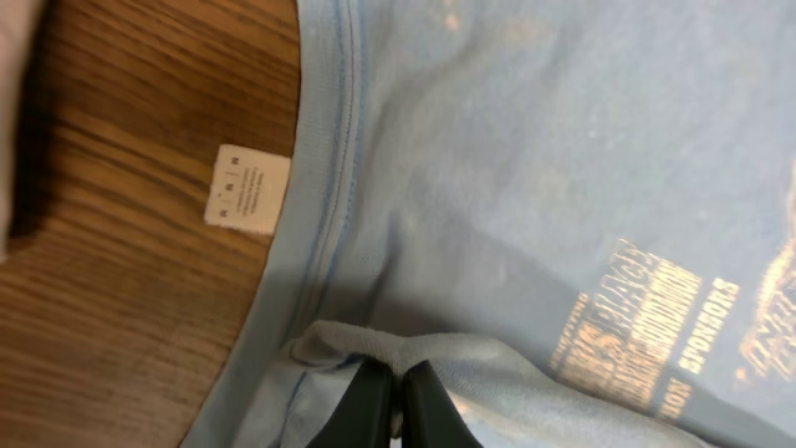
Operator: Would the robot find the small white label narrow enough for its fingers, which open to 0.06 m? Answer yes or no.
Robot: Yes
Operator: The cloth at (540, 199) is the target. Which way does the small white label have to move in the image to reach it, right or left?
Robot: right
